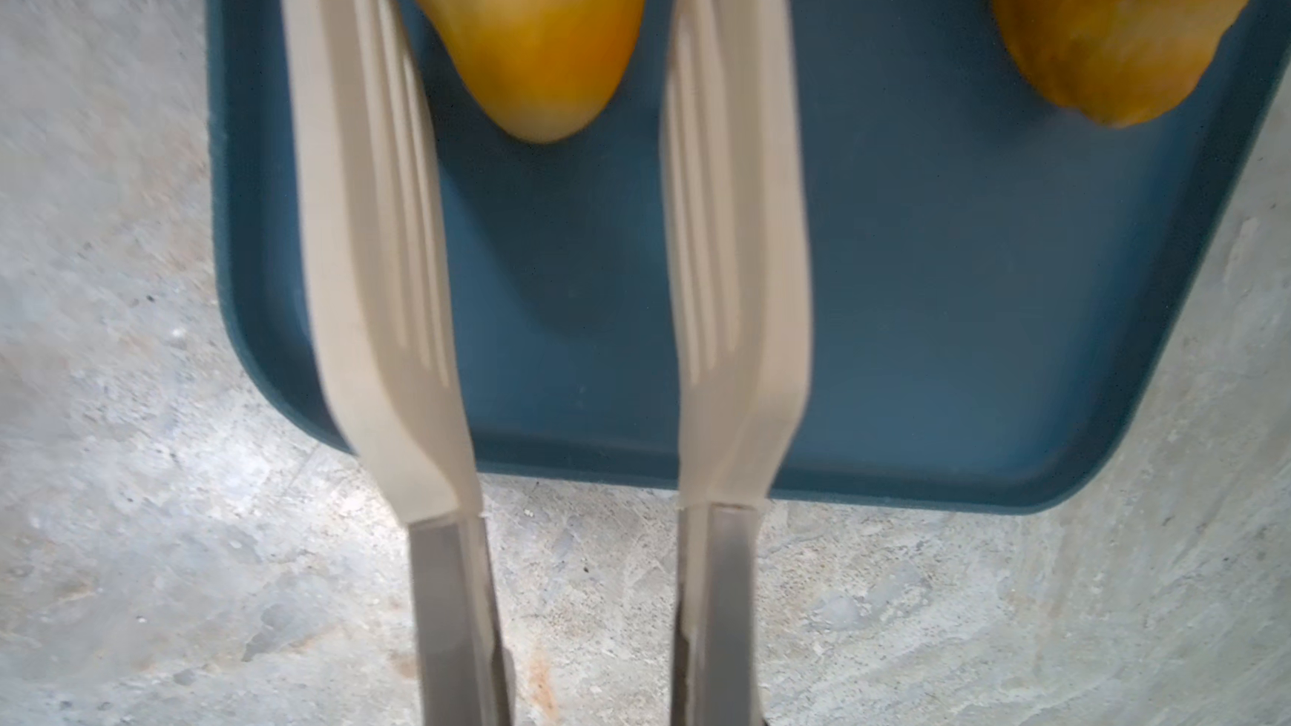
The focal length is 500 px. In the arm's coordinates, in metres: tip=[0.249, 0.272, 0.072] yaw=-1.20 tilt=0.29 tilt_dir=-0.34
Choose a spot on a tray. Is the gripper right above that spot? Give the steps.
Tray: at (1009, 231)
Going straight down, the gripper lands at: (546, 550)
Error right in the image ≈ 0.138 m
Error up in the image ≈ 0.088 m
Image right, in the arm's axes = (cos(yaw), sin(yaw)) = (cos(-1.20), sin(-1.20)) = (0.362, -0.932)
Image up, in the arm's axes = (-sin(yaw), cos(yaw)) = (0.932, 0.362)
Move = error right × image right + error up × image up = 0.138 × (0.362, -0.932) + 0.088 × (0.932, 0.362) = (0.132, -0.097) m
Target = tip + move = (0.249, 0.272) + (0.132, -0.097) = (0.381, 0.175) m
Length of the move = √(0.132² + (-0.097)²) = 0.164 m
Lined up (within 0.02 m)? 0.164 ≥ 0.02, so no
